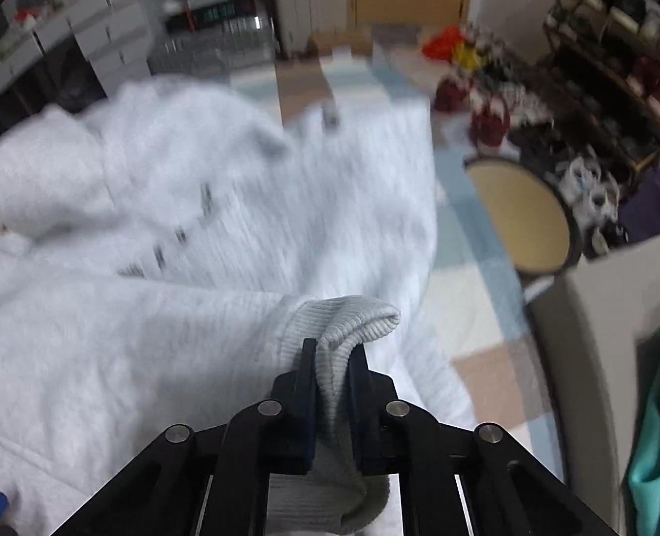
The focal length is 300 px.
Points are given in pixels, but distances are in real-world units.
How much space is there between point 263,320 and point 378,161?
12.6 centimetres

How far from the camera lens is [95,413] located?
136mm

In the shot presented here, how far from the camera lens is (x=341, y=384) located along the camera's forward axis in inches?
3.81

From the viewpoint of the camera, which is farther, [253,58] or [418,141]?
[253,58]

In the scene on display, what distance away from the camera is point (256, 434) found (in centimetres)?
6.4

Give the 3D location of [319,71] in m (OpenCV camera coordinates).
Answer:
(-0.016, -0.288, 0.380)

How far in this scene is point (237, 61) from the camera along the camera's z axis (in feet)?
2.770

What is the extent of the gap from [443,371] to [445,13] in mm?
2037

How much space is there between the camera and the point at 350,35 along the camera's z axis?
94.6 centimetres

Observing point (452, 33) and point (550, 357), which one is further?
point (452, 33)

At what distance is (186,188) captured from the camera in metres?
0.223

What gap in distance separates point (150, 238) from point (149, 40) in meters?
1.258

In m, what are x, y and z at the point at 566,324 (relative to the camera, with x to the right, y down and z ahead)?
(0.163, 0.039, 0.161)

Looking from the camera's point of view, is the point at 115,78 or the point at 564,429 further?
the point at 115,78

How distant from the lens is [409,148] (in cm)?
20.0

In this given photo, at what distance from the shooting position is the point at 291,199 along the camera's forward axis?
0.203 m

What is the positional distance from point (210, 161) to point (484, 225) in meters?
0.240

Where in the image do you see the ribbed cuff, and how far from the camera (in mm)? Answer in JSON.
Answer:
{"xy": [350, 322], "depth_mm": 109}
